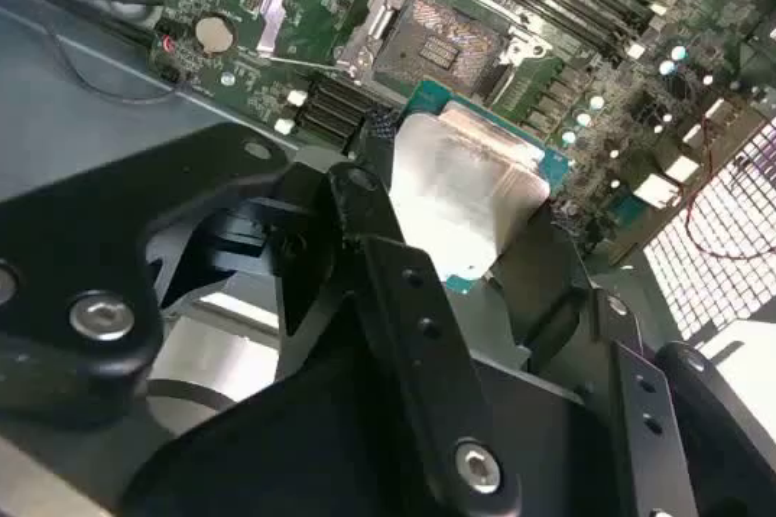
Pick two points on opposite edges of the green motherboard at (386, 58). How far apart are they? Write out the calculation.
Real size ≈ 33.7 cm
Endpoints: (152, 58), (753, 58)
Size in the image = 753 − 152 = 601 px
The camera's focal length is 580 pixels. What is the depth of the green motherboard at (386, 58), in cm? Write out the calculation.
Distance from the camera = focal length × real size ÷ size in the image = 580 × 33.7 ÷ 601 = 32.5 cm
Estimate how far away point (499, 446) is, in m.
0.065
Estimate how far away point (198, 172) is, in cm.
8.9
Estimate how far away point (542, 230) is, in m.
0.145
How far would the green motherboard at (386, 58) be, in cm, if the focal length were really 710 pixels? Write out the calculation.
Distance from the camera = focal length × real size ÷ size in the image = 710 × 33.7 ÷ 601 = 39.8 cm
